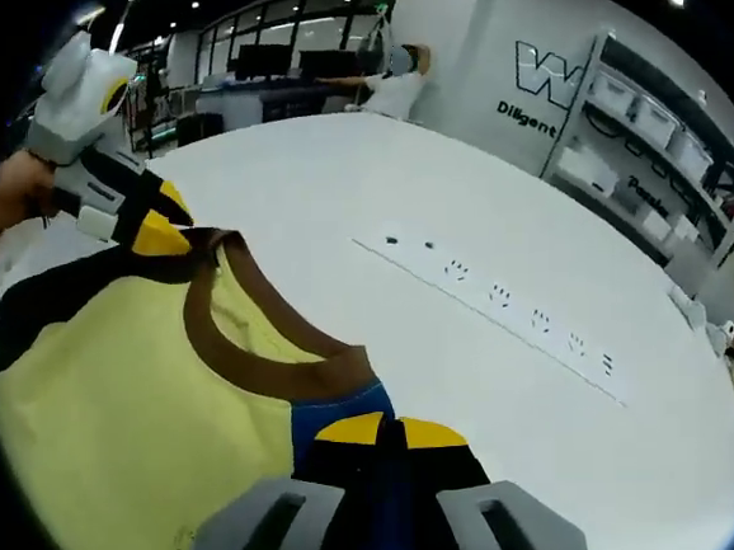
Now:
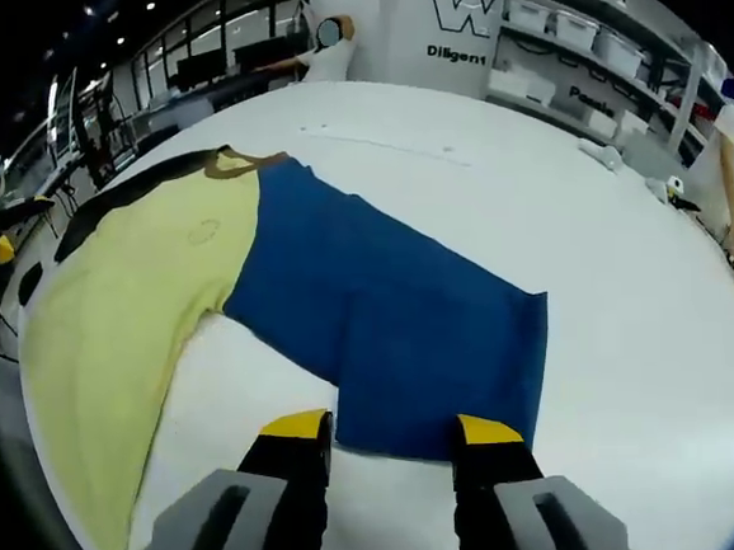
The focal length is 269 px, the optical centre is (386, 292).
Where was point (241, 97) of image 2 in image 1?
[295, 107]
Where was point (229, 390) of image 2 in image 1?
out of view
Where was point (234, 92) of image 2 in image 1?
[288, 97]
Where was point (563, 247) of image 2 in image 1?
out of view
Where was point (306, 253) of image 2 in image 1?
out of view
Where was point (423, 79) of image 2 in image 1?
[487, 137]
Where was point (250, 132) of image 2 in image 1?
[292, 198]
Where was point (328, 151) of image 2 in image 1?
[454, 353]
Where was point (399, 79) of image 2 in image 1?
[462, 130]
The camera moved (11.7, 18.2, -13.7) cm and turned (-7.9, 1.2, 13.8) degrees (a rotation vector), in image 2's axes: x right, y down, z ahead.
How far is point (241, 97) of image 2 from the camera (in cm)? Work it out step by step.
Same point in image 1: (295, 107)
Lens distortion: too large to triangulate
Estimated depth: about 146.9 cm
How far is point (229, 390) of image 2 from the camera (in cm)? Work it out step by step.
Same point in image 1: out of view, so can't triangulate
Estimated depth: about 12.1 cm
